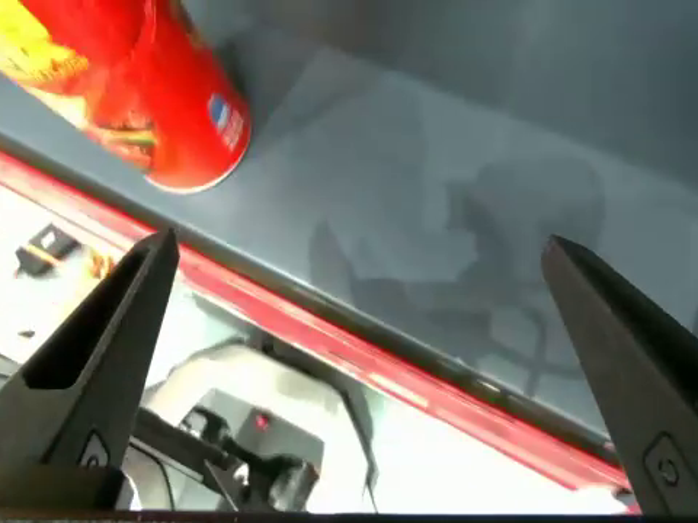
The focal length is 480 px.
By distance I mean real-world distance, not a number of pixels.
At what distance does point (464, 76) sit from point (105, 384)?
0.757 feet

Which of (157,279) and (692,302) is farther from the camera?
(692,302)

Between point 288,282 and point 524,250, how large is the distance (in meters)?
0.114

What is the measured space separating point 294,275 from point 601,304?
0.158m

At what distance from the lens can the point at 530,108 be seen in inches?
9.62

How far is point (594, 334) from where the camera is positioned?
0.102 m

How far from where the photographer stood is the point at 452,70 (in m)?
0.252

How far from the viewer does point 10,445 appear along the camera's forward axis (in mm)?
64

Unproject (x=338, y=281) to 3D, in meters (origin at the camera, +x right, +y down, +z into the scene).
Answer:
(-0.005, 0.010, 0.234)

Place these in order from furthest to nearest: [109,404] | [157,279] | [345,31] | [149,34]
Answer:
[345,31]
[149,34]
[157,279]
[109,404]

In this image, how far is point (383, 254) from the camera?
23.5 cm

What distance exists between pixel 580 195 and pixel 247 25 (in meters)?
0.201

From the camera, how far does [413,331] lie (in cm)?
22.5

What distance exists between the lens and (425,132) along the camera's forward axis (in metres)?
0.246

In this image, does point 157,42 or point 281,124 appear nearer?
point 157,42

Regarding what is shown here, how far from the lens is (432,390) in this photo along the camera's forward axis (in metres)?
0.224

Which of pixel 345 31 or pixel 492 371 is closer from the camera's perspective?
pixel 492 371

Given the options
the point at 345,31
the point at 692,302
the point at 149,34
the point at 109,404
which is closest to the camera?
the point at 109,404

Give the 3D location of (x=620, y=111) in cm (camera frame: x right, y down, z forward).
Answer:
(13.4, -7.4, 24.0)

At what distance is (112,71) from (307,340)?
0.494ft

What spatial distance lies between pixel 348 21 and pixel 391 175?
95 mm

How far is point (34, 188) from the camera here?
253 mm

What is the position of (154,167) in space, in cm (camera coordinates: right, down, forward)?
(-9.3, -4.5, 22.4)
